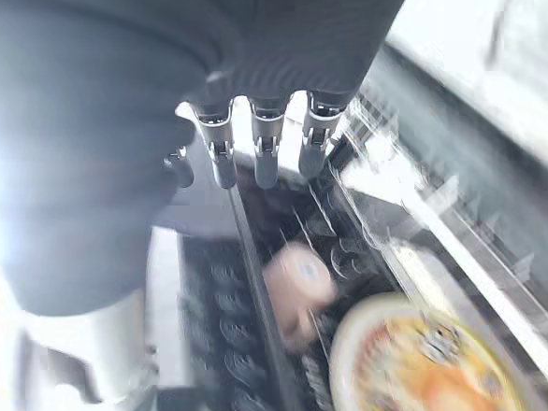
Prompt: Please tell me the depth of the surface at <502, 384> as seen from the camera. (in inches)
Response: 12.7in from the camera.

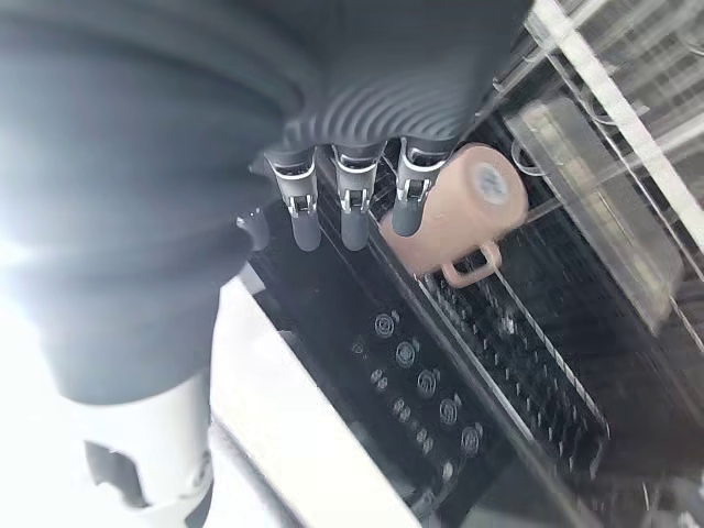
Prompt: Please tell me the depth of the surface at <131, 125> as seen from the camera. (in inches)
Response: 1.8in from the camera.

